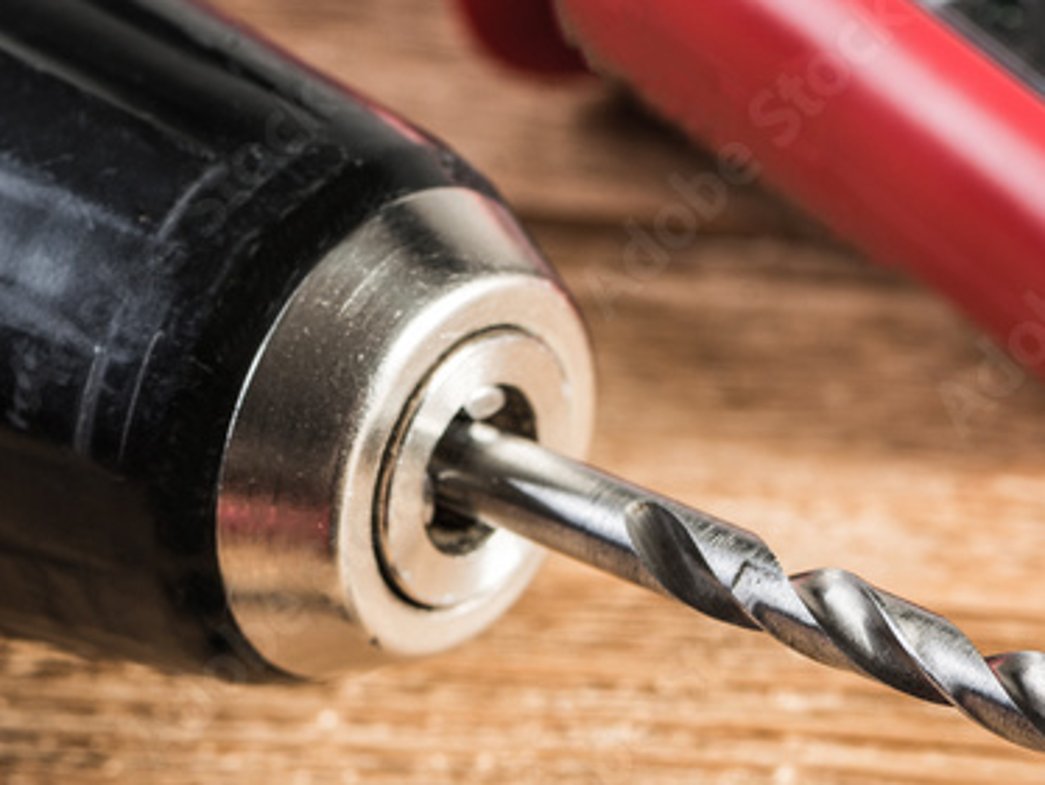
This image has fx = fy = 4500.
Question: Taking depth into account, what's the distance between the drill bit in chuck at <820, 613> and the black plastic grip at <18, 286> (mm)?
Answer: Approximately 56 millimetres

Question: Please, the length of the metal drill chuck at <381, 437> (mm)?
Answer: Approximately 33 millimetres

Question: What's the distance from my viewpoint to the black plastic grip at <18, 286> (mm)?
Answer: Approximately 286 millimetres

